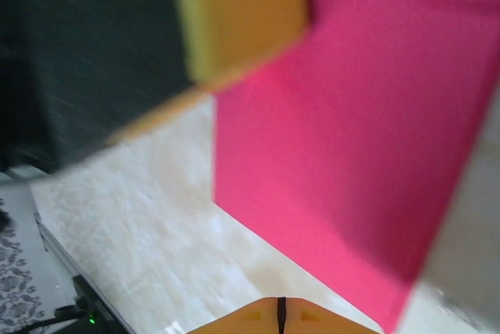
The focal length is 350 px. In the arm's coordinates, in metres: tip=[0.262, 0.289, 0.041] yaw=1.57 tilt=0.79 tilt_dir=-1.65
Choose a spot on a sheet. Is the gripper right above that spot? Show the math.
Sheet: at (368, 147)
Spot straight below the gripper: (350, 266)
Gap right in the picture ≈ 0.003 m
Gap up in the picture ≈ 0.041 m
Picture right, in the arm's axes = (cos(yaw), sin(yaw)) = (cos(1.57), sin(1.57)) = (0.001, 1.000)
Picture up, in the arm's axes = (-sin(yaw), cos(yaw)) = (-1.000, 0.001)
Move = gap right × picture right + gap up × picture up = 0.003 × (0.001, 1.000) + 0.041 × (-1.000, 0.001) = (-0.041, 0.003) m
Target = tip + move = (0.262, 0.289) + (-0.041, 0.003) = (0.221, 0.292) m
Distance to move = √((-0.041)² + 0.003²) = 0.041 m
Lined up (within 0.02 m)? 0.041 ≥ 0.02, so no
